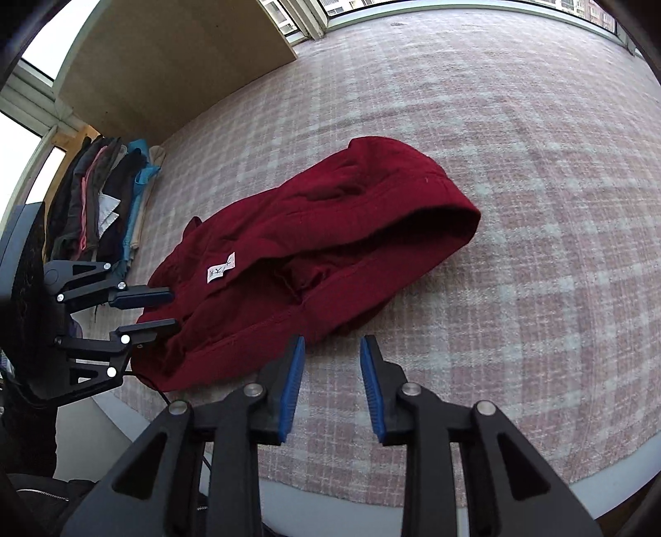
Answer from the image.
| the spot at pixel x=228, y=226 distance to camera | 19.3 cm. |
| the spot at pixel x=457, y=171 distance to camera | 15.9 cm. |
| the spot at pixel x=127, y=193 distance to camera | 30.4 cm. |
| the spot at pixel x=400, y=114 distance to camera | 19.4 cm. |
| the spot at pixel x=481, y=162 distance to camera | 15.3 cm. |
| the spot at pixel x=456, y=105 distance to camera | 17.3 cm. |
